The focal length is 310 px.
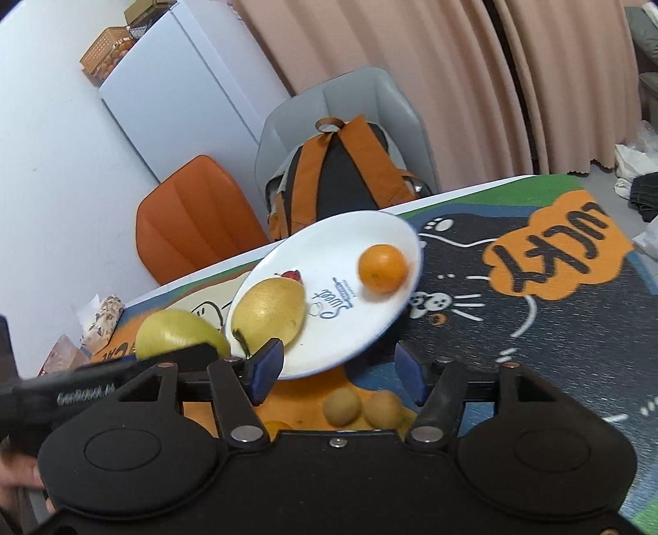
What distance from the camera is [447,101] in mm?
1161

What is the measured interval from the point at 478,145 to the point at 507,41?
0.555m

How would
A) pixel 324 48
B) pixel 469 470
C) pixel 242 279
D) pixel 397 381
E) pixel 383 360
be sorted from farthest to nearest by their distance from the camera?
pixel 324 48 → pixel 242 279 → pixel 383 360 → pixel 397 381 → pixel 469 470

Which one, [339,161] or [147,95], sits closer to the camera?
[339,161]

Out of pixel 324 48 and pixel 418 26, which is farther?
pixel 324 48

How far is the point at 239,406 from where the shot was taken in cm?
6.8

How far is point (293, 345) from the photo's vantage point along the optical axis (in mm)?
287

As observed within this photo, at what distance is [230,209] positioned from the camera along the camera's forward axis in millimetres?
1000

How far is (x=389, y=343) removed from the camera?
0.809 ft

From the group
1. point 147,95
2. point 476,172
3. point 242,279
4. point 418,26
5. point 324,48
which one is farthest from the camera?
point 476,172

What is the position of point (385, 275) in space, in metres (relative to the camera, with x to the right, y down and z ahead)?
(0.040, 0.003, 0.253)

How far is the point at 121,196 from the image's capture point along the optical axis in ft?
3.119

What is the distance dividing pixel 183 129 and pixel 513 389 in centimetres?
120.4

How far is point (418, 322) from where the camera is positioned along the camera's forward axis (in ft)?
0.813

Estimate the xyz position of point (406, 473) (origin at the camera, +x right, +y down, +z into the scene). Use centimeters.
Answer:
(1.3, 3.7, 4.6)

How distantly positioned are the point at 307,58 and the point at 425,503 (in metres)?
1.489

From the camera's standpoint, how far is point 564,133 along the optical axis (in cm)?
108.6

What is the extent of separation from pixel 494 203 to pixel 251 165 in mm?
920

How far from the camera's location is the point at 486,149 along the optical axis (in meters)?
1.296

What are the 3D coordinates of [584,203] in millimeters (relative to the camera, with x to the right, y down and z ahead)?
(258, -72, 238)

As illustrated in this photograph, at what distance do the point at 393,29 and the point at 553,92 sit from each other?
0.781 m

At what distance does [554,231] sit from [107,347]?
0.827 metres

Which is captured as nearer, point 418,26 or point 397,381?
point 397,381
